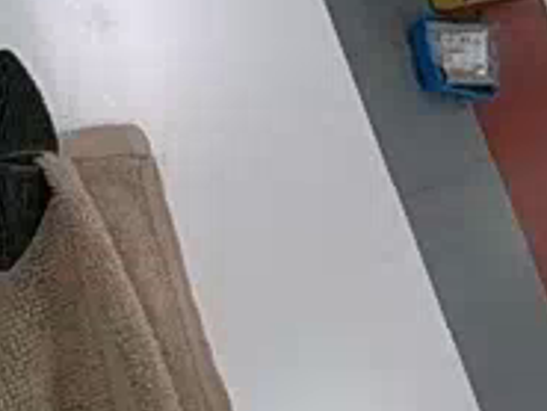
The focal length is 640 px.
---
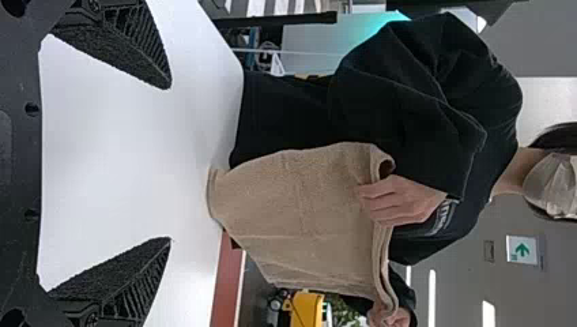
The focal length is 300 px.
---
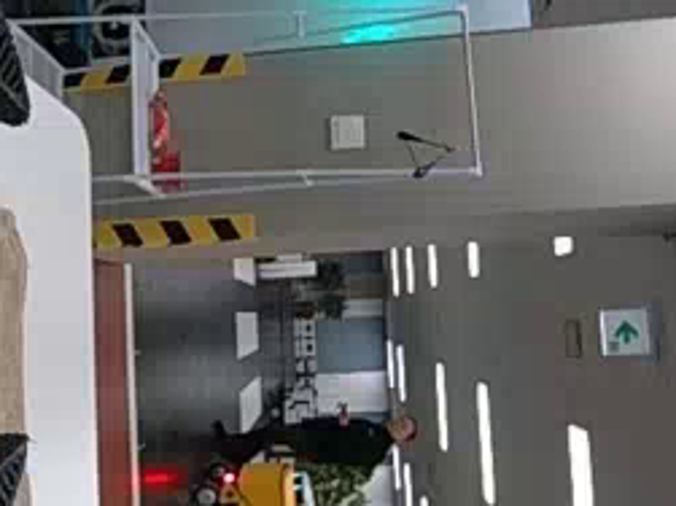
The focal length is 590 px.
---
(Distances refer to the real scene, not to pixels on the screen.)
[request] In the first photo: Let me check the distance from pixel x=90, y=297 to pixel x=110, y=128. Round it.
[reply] Looks like 0.07 m.
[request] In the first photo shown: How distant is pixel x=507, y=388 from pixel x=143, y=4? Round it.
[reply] Best guess: 1.76 m.
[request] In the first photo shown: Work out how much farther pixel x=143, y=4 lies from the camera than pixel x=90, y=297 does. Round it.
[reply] 0.06 m more distance.
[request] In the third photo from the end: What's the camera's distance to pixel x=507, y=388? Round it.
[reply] 1.79 m, roughly.
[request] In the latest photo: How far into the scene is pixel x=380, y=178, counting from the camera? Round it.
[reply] 2.11 m.
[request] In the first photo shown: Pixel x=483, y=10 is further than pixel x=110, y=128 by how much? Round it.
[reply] It's 1.98 m deeper.
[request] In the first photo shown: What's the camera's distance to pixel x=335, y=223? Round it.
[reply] That's 0.34 m.
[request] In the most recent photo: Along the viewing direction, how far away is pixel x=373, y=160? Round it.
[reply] 2.20 m from the camera.
